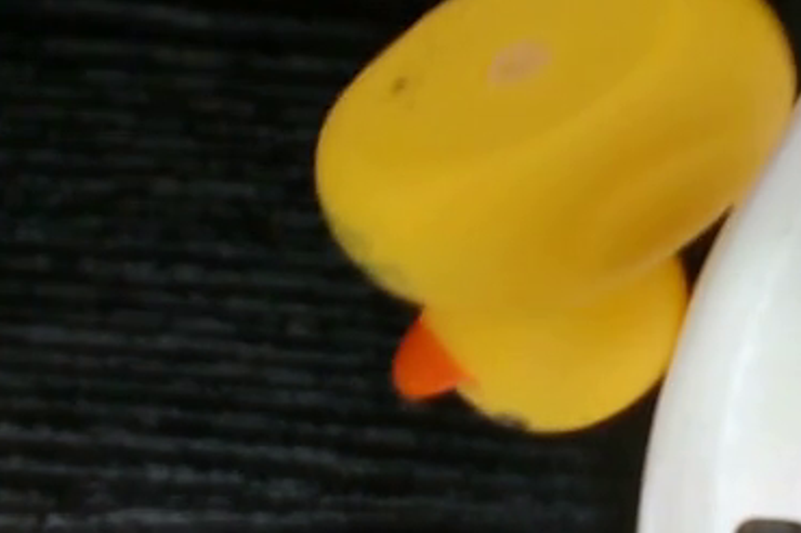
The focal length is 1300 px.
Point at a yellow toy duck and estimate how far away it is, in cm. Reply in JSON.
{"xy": [524, 163], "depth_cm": 14.0}
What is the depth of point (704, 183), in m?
0.144
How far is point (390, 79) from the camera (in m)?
0.153
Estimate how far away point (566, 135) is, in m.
0.140
